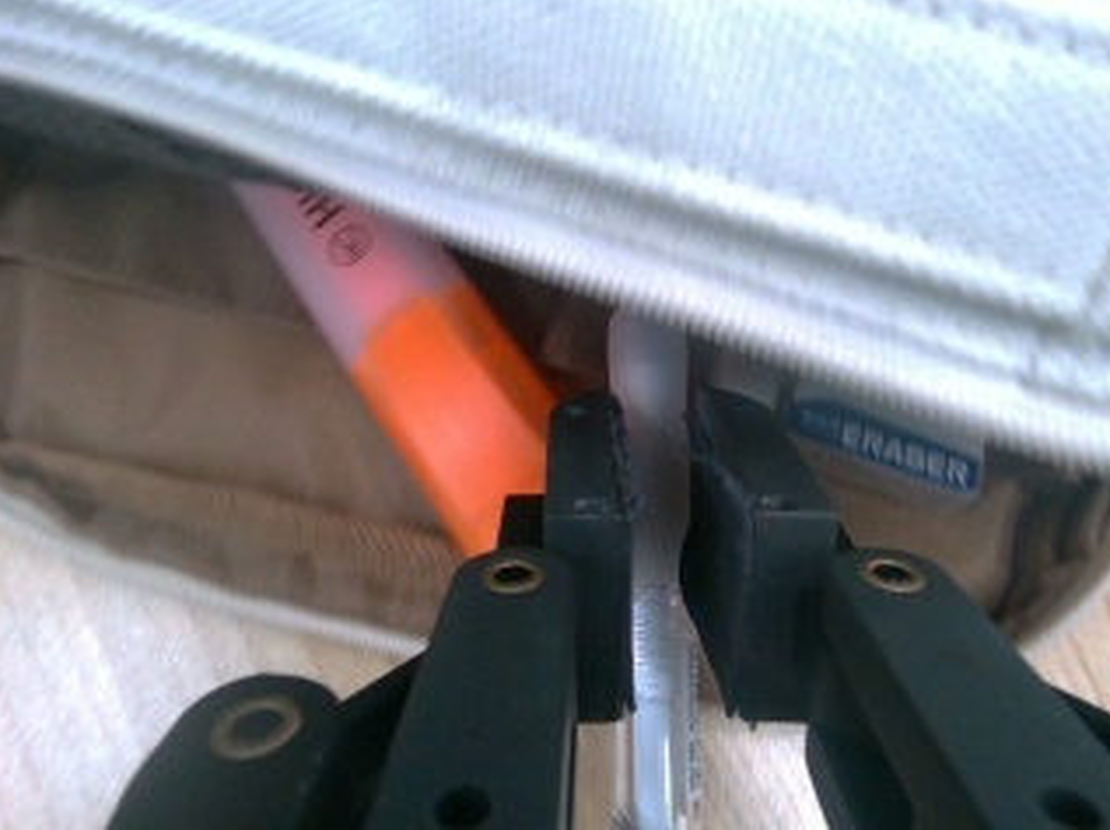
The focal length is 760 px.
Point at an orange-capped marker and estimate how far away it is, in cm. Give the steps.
Location: (456, 393)
Edge pixels: (353, 374), (477, 294)
Size in the image = √((477 − 353)² + (374 − 294)²) = 148 px
Real size ≈ 2.3 cm
Depth = focal length × real size ÷ size in the image = 760 × 2.3 ÷ 148 = 11.8 cm
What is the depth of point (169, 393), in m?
0.14
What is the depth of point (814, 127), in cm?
6.5
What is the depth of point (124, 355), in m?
0.14
